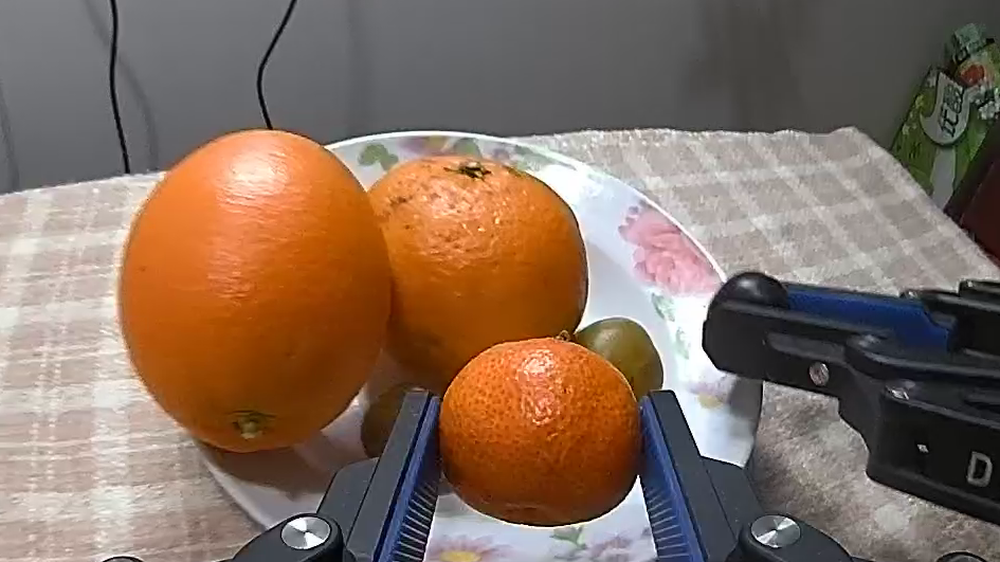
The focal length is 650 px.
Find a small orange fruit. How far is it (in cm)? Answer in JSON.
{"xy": [539, 424], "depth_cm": 10.4}
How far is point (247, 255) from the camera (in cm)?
11.7
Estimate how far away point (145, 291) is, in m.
0.112
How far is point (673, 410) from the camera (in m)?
0.112
